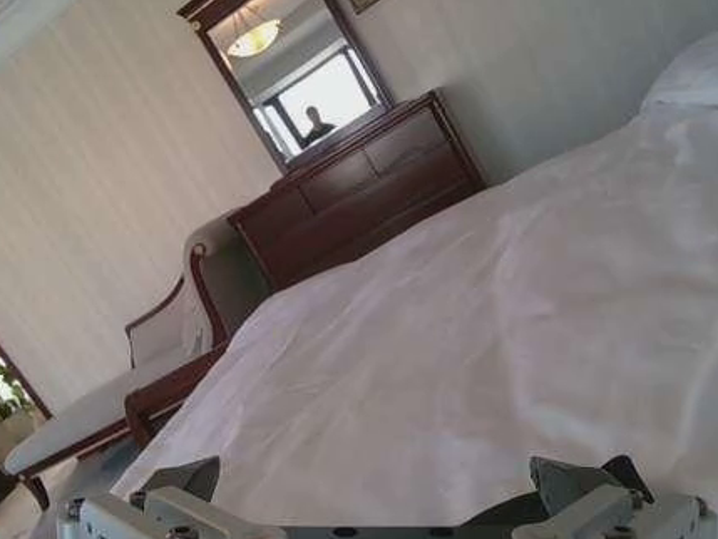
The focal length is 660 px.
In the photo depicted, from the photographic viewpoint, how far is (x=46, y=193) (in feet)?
12.869

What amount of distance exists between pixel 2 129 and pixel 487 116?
9.104ft

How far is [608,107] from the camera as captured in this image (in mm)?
3282

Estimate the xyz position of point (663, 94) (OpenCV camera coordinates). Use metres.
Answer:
(0.611, -0.349, 1.355)

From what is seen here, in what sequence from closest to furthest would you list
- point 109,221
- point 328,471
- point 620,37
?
point 328,471 → point 620,37 → point 109,221

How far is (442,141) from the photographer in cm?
299.4

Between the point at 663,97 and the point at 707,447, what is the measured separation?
1.151 m

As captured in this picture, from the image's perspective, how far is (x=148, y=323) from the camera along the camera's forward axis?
392.7cm

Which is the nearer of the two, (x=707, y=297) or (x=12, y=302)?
(x=707, y=297)

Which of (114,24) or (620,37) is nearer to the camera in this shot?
(620,37)

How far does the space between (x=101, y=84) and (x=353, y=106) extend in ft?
4.689

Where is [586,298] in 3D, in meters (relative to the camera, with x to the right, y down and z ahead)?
(0.219, 0.029, 0.635)

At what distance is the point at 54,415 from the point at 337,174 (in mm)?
2491

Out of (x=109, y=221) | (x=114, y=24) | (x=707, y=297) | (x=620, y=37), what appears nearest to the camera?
(x=707, y=297)

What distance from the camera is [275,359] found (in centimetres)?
105.1

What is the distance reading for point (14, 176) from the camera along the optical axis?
12.869 feet

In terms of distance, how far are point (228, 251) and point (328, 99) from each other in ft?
3.119

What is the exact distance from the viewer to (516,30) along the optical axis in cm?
326.2

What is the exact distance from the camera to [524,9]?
10.601 feet

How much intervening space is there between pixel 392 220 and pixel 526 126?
2.861ft

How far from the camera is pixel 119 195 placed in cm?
384.8

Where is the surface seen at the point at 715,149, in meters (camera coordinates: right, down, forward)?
(0.436, -0.145, 0.822)

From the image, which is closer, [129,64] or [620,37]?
[620,37]
